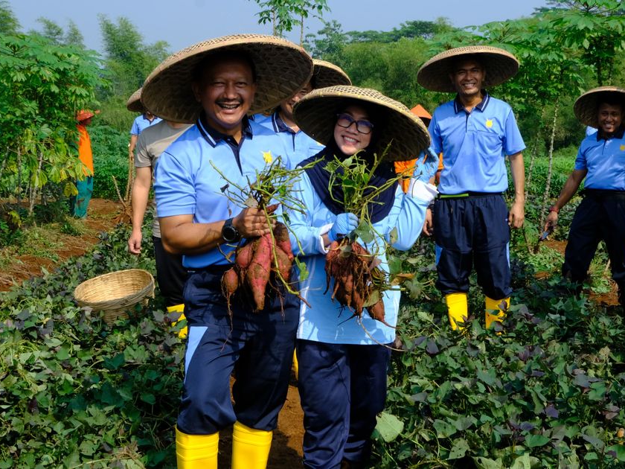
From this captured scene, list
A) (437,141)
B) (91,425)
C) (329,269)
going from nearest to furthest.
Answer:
(329,269) < (91,425) < (437,141)

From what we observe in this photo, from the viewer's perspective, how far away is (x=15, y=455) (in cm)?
327

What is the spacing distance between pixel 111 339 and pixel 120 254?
113 inches

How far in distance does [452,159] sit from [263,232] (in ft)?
8.53

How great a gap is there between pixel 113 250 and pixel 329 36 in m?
43.0

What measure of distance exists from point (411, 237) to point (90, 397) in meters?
2.27

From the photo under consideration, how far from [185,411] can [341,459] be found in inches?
30.9

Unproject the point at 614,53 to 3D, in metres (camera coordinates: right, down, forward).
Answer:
(3.24, -1.94, 6.47)

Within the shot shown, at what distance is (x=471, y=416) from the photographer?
3.16 meters

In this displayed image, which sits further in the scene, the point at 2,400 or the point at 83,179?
the point at 83,179

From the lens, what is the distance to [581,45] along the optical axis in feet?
19.9

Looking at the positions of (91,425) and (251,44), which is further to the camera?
(91,425)

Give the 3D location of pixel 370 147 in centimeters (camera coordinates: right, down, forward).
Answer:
(25, -38, 265)

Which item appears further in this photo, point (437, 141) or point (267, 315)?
point (437, 141)

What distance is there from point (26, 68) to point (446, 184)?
212 inches

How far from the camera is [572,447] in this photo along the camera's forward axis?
2856mm

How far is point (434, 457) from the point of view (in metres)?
2.90

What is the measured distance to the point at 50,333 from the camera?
14.6 feet

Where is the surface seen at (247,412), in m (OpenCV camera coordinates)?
(-0.27, 0.74, 2.60)

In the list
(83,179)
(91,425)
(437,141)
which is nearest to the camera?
(91,425)

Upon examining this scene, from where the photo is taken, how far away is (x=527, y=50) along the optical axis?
6.27 meters

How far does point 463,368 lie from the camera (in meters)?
3.66

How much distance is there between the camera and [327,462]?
2.58 meters
